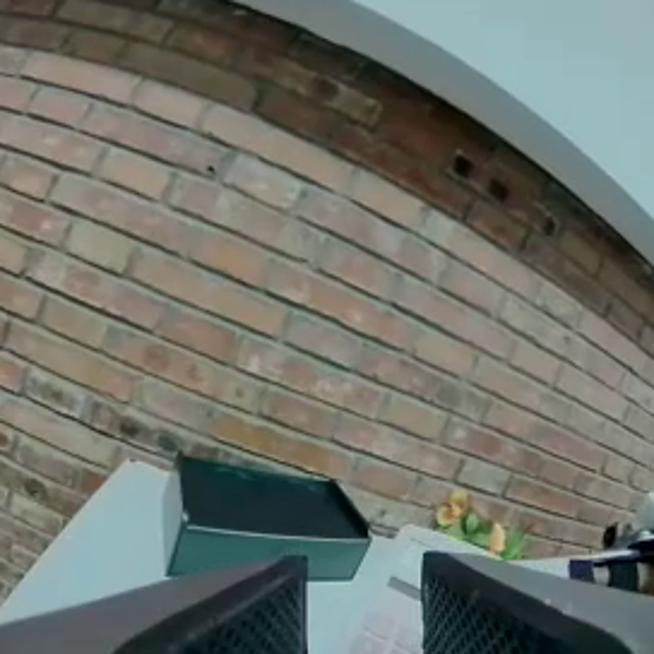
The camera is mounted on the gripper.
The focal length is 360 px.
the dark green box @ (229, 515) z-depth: 15.0 in
